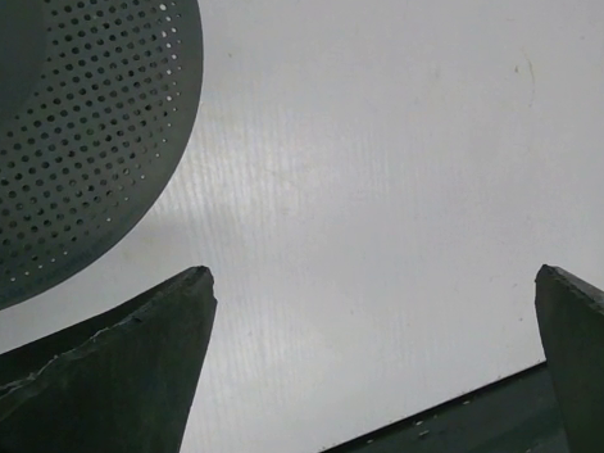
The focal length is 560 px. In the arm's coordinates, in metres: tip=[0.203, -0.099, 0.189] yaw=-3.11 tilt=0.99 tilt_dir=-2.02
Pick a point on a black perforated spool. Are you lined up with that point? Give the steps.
Black perforated spool: at (25, 114)
Going straight down, the gripper lands at: (192, 234)
Offset right in the picture: about -0.075 m
Offset up in the picture: about 0.049 m
Picture right, in the arm's axes = (cos(yaw), sin(yaw)) = (cos(-3.11), sin(-3.11)) = (-1.000, -0.032)
Picture up, in the arm's axes = (-sin(yaw), cos(yaw)) = (0.032, -1.000)
Move = offset right * picture right + offset up * picture up = -0.075 * (-1.000, -0.032) + 0.049 * (0.032, -1.000) = (0.077, -0.047) m
Goal = tip + move = (0.203, -0.099) + (0.077, -0.047) = (0.280, -0.146) m
Distance to move = sqrt(0.077^2 + (-0.047)^2) = 0.090 m
Lined up (within 0.02 m)? 0.090 >= 0.02, so no
